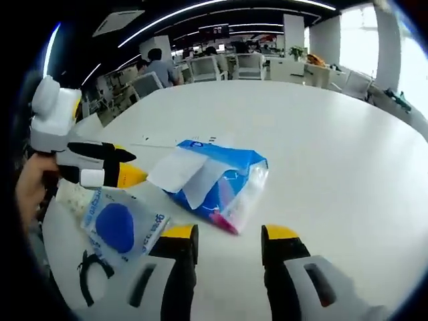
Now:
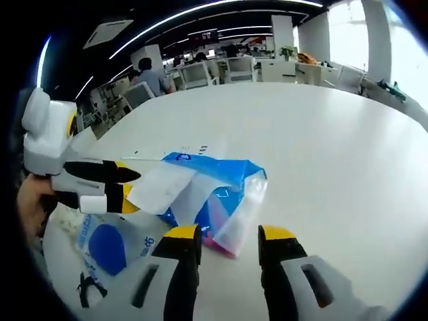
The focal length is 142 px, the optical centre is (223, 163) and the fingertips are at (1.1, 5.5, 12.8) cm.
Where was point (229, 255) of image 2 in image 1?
[233, 231]
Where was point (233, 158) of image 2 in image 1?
[240, 148]
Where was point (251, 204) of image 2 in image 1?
[254, 190]
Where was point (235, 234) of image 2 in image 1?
[239, 213]
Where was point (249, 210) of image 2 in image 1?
[252, 194]
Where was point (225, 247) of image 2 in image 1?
[229, 223]
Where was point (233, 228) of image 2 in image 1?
[238, 208]
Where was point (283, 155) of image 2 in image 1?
[286, 151]
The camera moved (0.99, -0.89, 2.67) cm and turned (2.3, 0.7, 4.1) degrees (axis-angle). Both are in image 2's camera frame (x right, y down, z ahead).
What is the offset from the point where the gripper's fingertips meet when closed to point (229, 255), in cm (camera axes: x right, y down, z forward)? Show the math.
Same point in image 1: (233, 231)
Lens distortion: too large to triangulate
Estimated depth ~ 13.5 cm
Right of the camera ~ 0.6 cm
Down from the camera ~ 10.2 cm
Offset = (right, down, depth) - fingertips = (0.6, 10.2, 13.5) - (1.1, 5.5, 12.8) = (-0.5, 4.7, 0.7) cm
Would closing now pinch that exact spot? no
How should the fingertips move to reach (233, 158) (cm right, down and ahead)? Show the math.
Same point in image 1: (240, 148)
Lens distortion: small
With the camera's turn undone = (240, 148) rotated by (-2.3, -0.7, -4.1) degrees = (237, 153)
Shift in y = 153 - 158 = -5 px, too small to triangulate
Estimated depth ~ 24.8 cm
Right of the camera = (x - centre x) * depth / focal length = (233 - 223) * 24.8 / 142 = 1.7 cm
Down from the camera = (y - centre y) * depth / focal length = (158 - 163) * 24.8 / 142 = -0.9 cm
Offset = (right, down, depth) - fingertips = (1.7, -0.9, 24.8) - (1.1, 5.5, 12.8) = (0.6, -6.4, 12.0) cm
Would closing now pinch that exact spot? no
